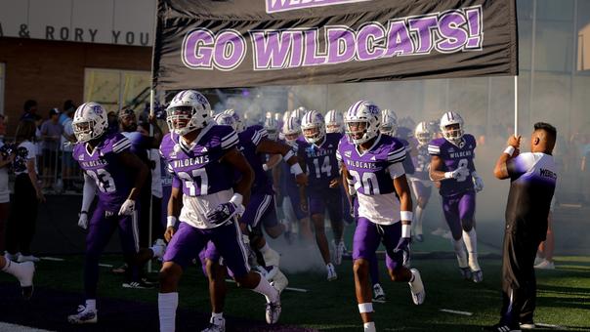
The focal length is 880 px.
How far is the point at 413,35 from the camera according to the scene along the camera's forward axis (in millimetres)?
8594

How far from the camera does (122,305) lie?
26.6 ft

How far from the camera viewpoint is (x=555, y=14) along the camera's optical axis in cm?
2569

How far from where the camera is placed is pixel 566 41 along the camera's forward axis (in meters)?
26.1

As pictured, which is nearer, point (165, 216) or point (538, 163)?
point (538, 163)

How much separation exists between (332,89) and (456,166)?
47.8 feet

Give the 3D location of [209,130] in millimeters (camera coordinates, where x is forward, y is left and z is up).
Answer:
(6746, 653, 272)

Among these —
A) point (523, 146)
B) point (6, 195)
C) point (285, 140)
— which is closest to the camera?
point (6, 195)

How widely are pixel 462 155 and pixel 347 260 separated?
2.28m

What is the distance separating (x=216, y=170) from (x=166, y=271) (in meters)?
0.87

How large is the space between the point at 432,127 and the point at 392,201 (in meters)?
8.10

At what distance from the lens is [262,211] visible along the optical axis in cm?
926

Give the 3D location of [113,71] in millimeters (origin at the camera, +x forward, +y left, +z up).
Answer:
(21938, 4501, 2341)

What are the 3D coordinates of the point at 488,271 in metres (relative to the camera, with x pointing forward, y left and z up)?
(10.56, -2.32, -1.27)

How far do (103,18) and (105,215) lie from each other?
46.9 ft

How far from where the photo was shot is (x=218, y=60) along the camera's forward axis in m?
9.95

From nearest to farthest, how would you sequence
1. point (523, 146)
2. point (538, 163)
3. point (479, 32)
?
1. point (538, 163)
2. point (479, 32)
3. point (523, 146)

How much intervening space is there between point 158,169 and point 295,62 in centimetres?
211

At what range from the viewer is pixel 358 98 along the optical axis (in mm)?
23297

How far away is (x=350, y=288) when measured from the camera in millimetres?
9141

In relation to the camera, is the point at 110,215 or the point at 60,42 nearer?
the point at 110,215

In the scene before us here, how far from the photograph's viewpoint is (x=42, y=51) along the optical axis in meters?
21.3

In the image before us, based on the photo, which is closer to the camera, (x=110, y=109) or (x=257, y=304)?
(x=257, y=304)
